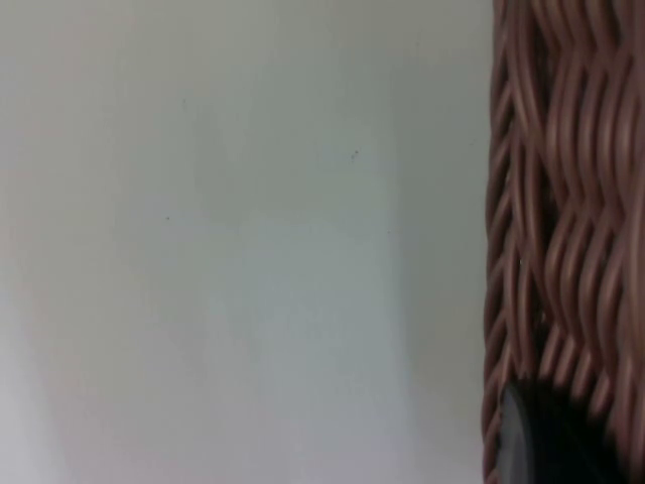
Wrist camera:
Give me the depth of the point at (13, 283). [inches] ~7.9 inches.
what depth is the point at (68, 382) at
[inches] ~8.3 inches.
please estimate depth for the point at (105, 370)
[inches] ~8.4 inches.
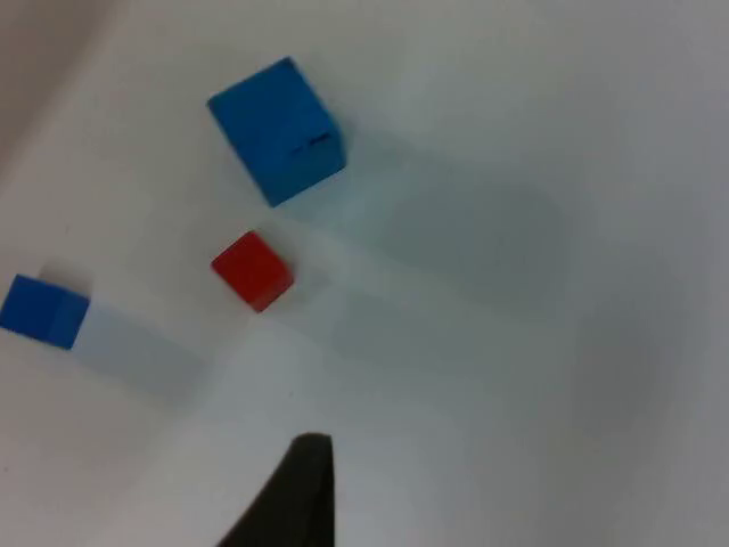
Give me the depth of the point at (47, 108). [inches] ~15.2 inches.
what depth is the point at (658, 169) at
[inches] ~14.7 inches.
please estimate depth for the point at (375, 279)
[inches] ~14.3 inches.
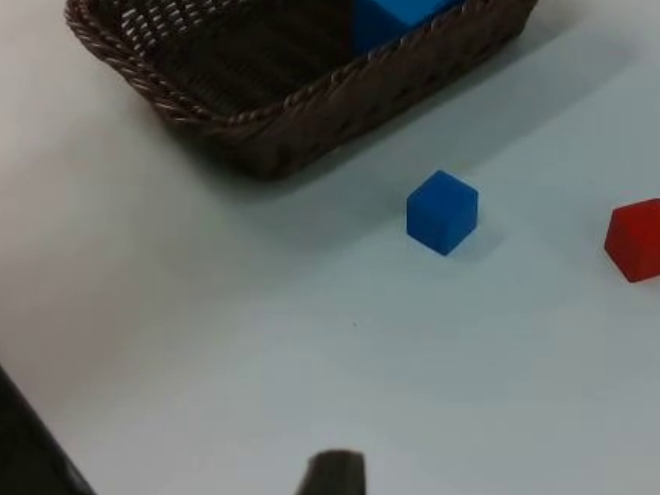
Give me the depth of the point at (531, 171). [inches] ~21.9 inches.
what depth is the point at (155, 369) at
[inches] ~18.6 inches.
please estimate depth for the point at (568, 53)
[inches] ~24.8 inches.
